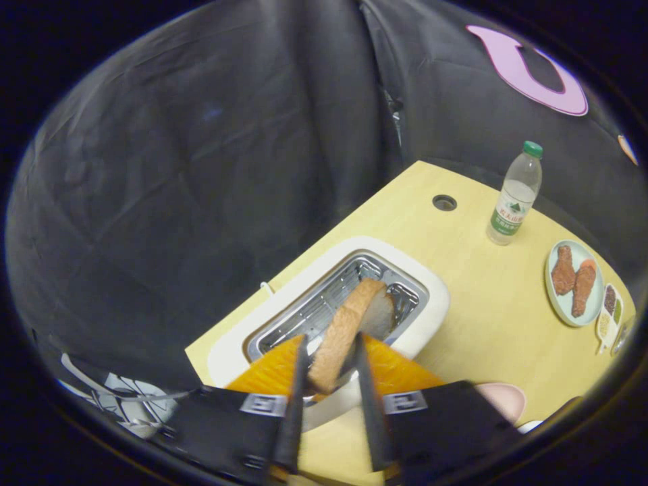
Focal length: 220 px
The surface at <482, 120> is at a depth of 0.35 m.
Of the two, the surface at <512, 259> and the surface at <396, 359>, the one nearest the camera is the surface at <396, 359>.
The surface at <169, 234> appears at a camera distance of 0.41 m.
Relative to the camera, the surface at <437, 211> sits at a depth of 0.41 m.
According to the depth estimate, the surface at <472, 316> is 0.26 m from the camera.
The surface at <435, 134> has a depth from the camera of 0.48 m.
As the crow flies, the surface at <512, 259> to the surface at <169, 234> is 0.70 m.
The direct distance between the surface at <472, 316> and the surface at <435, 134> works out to 0.53 m.
